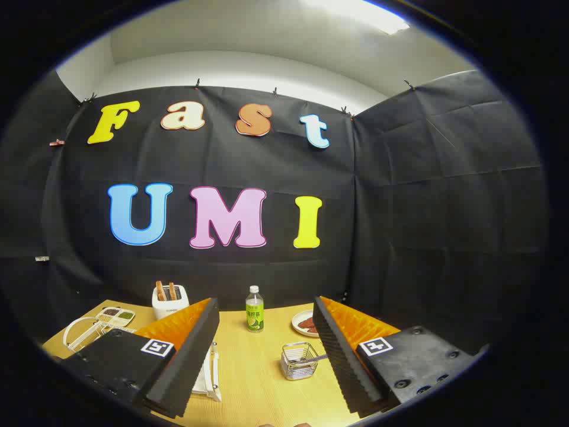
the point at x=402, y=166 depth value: 33.9 inches
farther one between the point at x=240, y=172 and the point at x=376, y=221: The point at x=376, y=221
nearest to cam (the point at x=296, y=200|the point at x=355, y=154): The point at x=296, y=200
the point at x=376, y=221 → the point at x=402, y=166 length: 14.9 inches
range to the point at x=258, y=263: 33.7 inches
